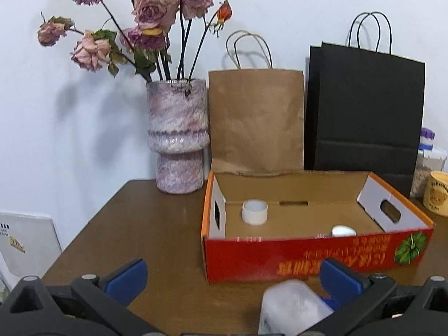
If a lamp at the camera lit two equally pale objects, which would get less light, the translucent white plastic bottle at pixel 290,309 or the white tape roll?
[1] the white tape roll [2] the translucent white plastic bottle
1
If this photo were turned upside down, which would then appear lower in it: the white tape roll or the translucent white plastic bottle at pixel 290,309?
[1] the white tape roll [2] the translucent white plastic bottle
1
